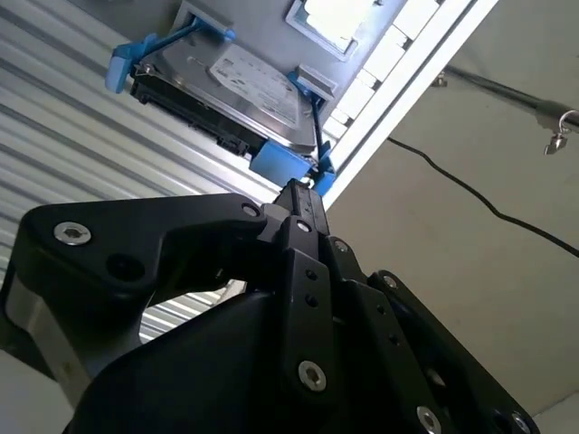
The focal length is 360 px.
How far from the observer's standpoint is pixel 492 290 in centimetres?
154.4

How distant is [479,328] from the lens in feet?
5.510

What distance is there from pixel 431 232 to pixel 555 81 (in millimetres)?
618

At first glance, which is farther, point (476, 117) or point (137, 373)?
point (476, 117)

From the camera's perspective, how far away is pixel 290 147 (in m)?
0.182

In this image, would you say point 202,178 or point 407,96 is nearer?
point 407,96

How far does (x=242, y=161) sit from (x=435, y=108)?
3.146ft

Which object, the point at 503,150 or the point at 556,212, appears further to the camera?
the point at 556,212

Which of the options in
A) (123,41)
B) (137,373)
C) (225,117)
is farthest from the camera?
(123,41)

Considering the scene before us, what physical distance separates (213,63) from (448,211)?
4.232 feet

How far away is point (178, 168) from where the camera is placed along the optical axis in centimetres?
35.8

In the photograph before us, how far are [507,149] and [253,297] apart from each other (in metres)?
1.350

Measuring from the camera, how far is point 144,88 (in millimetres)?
166

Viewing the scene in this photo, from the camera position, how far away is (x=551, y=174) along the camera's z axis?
48.86 inches

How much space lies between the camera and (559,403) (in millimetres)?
2015

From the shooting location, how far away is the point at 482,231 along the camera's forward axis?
1.374 m

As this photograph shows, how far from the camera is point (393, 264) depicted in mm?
1465

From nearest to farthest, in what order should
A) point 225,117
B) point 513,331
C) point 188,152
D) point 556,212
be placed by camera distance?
1. point 225,117
2. point 188,152
3. point 556,212
4. point 513,331

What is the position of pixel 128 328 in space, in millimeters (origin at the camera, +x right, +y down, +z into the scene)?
(-32, 23, 73)

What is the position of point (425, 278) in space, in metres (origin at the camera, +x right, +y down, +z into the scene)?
(0.582, 0.270, 1.508)

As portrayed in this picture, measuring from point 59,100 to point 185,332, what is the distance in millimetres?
339

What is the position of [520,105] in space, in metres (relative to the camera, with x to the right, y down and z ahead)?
(0.322, -0.152, 0.491)

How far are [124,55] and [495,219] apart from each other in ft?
4.822
